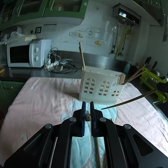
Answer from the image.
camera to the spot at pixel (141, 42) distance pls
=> Maybe 0.801 m.
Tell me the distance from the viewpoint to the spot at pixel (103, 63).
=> Estimated at 1.063 m.
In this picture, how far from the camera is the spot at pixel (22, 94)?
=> About 0.300 m.
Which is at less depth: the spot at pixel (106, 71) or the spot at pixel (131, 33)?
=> The spot at pixel (106, 71) is closer to the camera.
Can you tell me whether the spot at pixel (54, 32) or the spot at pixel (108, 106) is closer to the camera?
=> The spot at pixel (108, 106), by the look of it.
